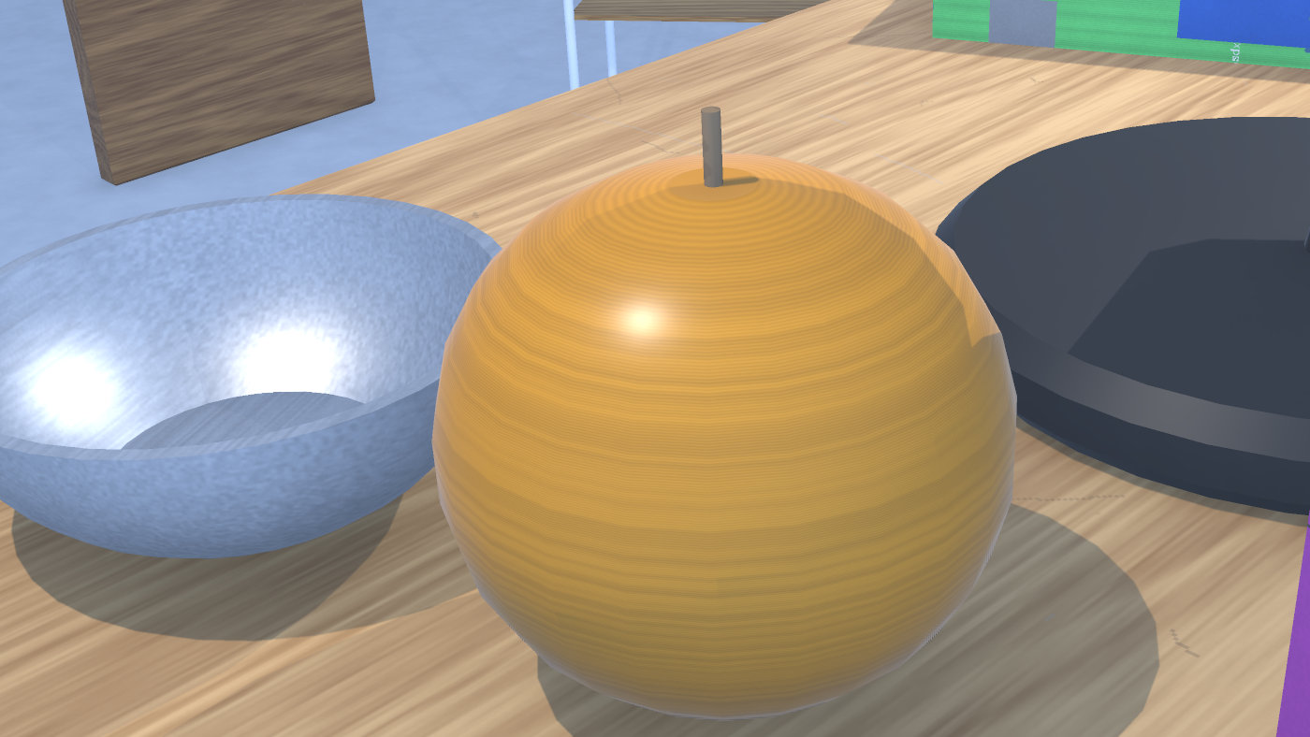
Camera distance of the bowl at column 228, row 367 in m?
0.333

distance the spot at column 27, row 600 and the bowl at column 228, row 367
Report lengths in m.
0.068

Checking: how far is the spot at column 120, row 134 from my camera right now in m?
2.126

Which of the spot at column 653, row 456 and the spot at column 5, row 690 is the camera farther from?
spot at column 5, row 690

